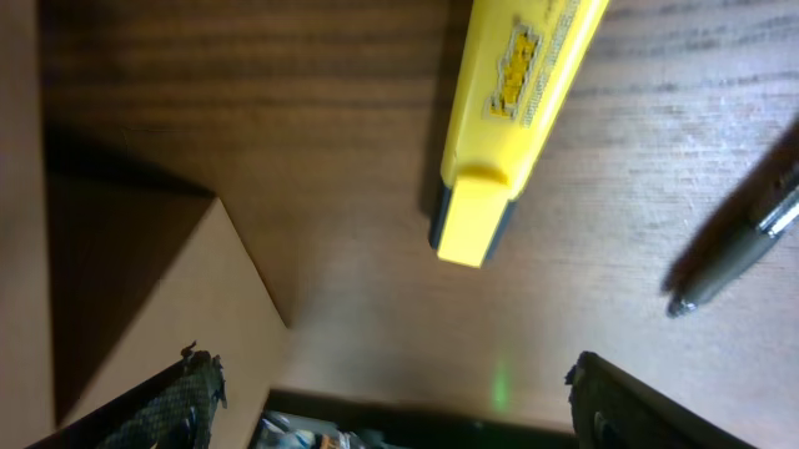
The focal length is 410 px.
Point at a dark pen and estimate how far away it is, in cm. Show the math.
Location: (775, 211)
Endpoints: (730, 238), (756, 261)
Apparent span = √((756 - 730)² + (261 - 238)²) = 35 px
Actual span ≈ 1.0 cm
Distance from the camera = focal length · actual span / apparent span = 410 · 1.0 / 35 = 11.7 cm
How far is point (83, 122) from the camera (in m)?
0.15
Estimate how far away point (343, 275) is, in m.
0.20
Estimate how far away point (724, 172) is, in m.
0.11
